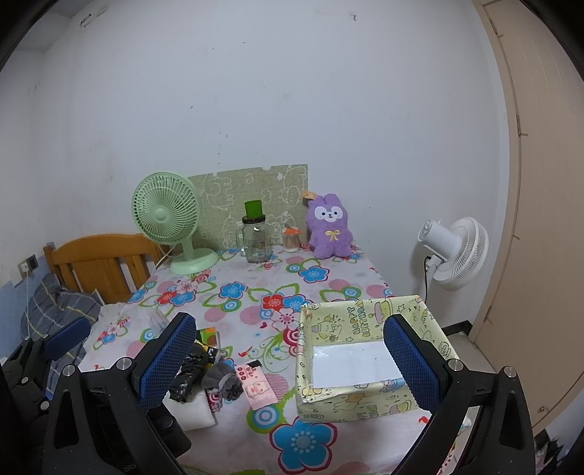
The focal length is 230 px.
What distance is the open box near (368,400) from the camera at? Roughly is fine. About 0.19 m.
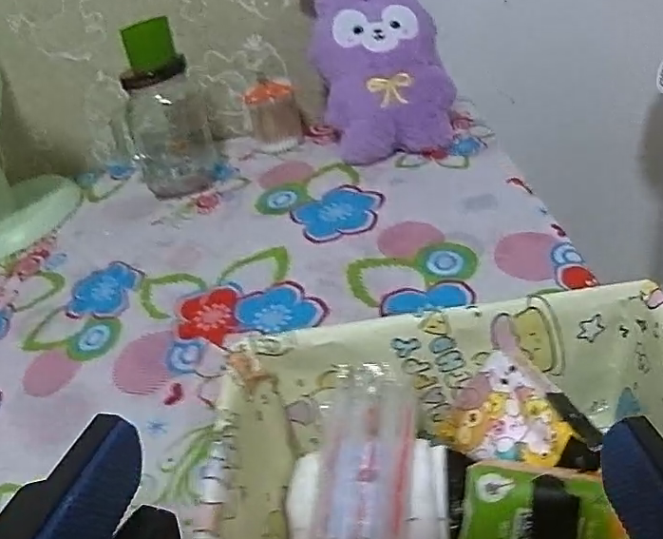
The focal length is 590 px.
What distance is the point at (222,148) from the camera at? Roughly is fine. About 0.69 m.
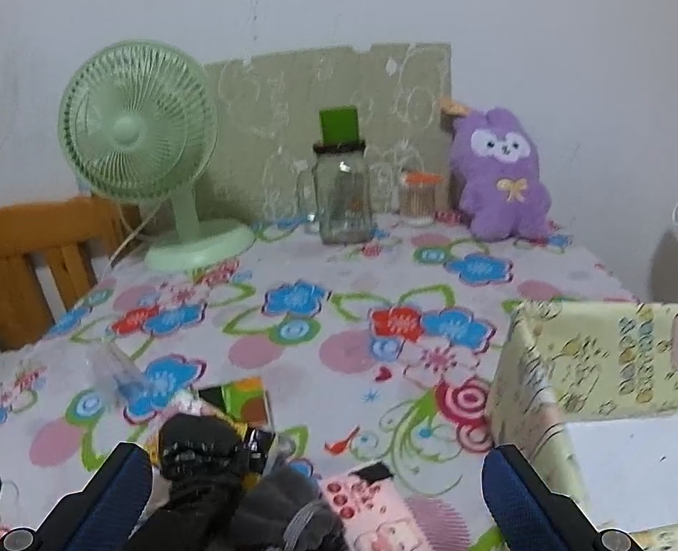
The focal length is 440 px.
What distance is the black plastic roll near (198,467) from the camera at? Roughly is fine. About 0.20 m.
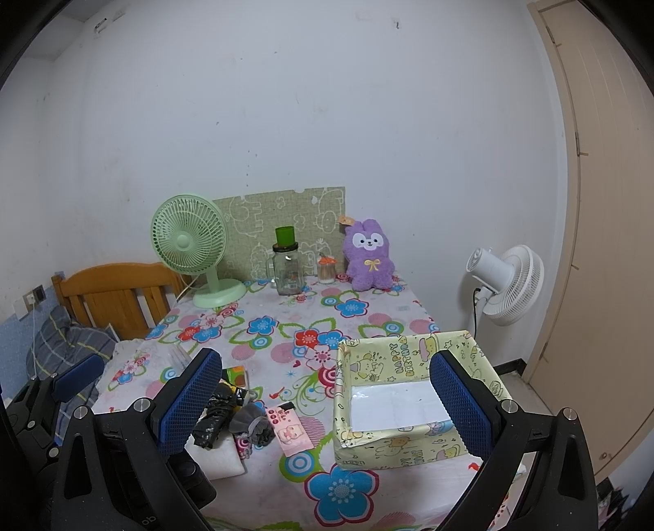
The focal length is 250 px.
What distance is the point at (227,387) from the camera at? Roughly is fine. About 0.31 m.
